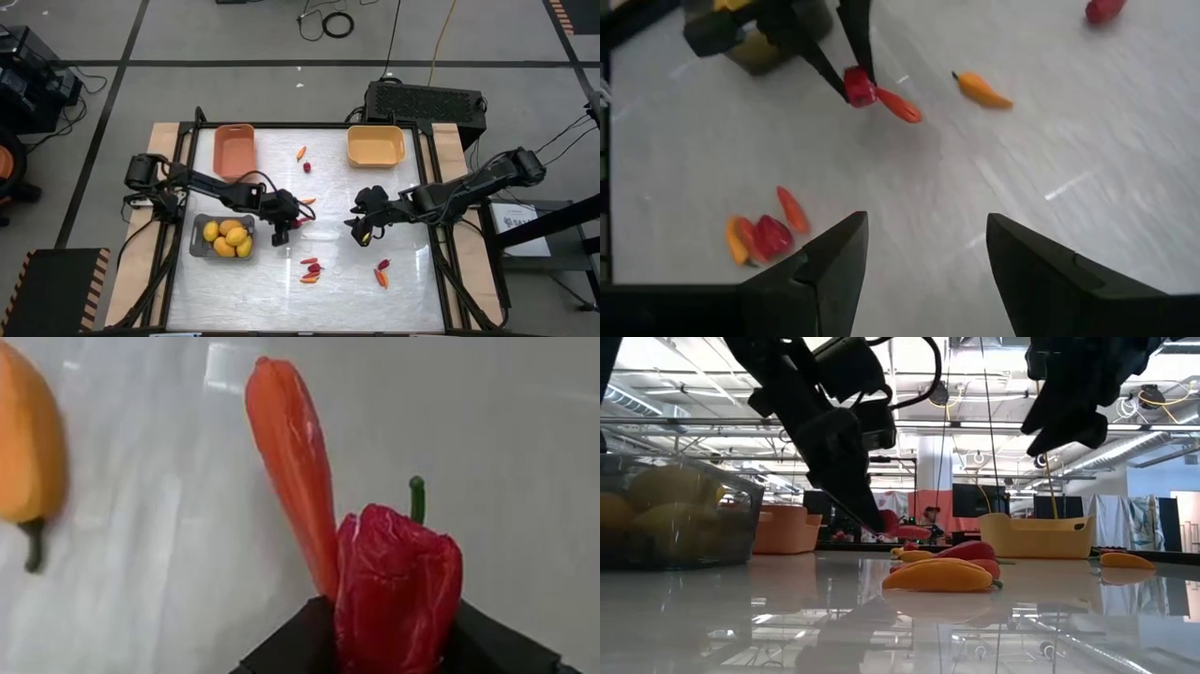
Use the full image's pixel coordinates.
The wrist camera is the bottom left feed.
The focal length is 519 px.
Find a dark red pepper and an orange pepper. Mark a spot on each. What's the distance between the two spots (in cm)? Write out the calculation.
Dark red pepper: pixel (394, 611), depth ≈ 8.5 cm
Orange pepper: pixel (294, 449), depth ≈ 10.3 cm
Difference in the image plane ≈ 3.5 cm
Depth difference = 10.3 − 8.5 = 1.8 cm
Straight-line distance = √(difference in the image plane² + depth difference²) = √(3.5² + 1.8²) = 3.9 cm
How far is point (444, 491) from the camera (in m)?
0.15
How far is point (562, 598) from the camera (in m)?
0.15
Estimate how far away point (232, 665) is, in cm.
13.5
